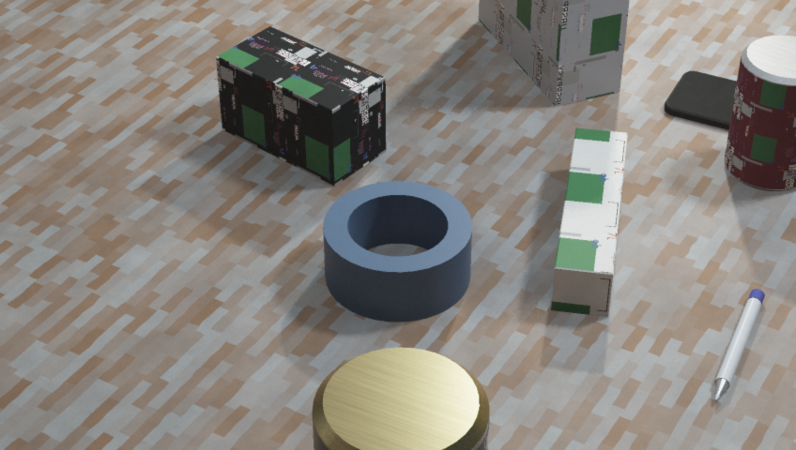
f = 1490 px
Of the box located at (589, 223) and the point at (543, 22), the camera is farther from the point at (543, 22).
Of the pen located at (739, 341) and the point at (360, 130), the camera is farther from the point at (360, 130).
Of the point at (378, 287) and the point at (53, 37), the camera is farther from the point at (53, 37).
